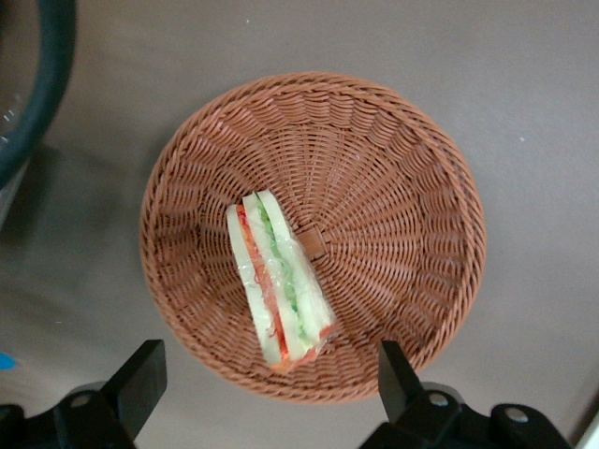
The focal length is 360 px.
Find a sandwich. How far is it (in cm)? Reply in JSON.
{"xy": [280, 288], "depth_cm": 27.1}
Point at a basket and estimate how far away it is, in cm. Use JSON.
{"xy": [402, 169], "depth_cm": 32.5}
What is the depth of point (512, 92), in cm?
31.6
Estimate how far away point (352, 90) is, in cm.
27.3
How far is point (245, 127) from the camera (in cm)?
31.3
